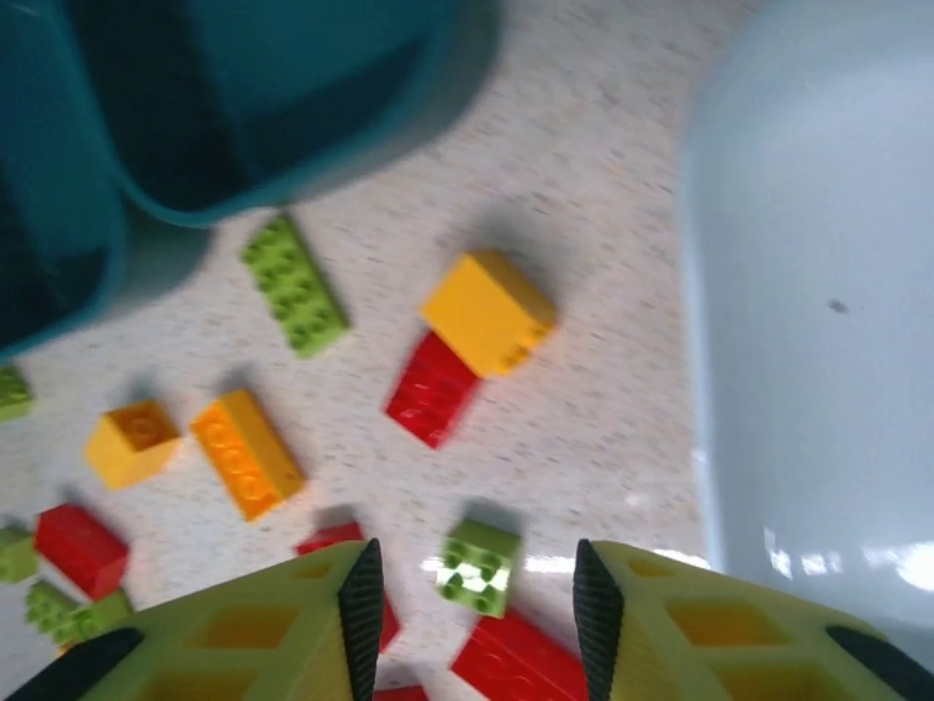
From the camera's view, the green lego @ 289,281 is not on which side of the red lego @ 507,660: right or left?
right
Which side of the yellow brick @ 485,310 is the inner side, facing the green lego @ 289,281, in the image, left or right?
left
Taking image rows numbered from the bottom, is the row of the red lego @ 507,660 minus the row of the yellow brick @ 485,310 negative or positive?
negative
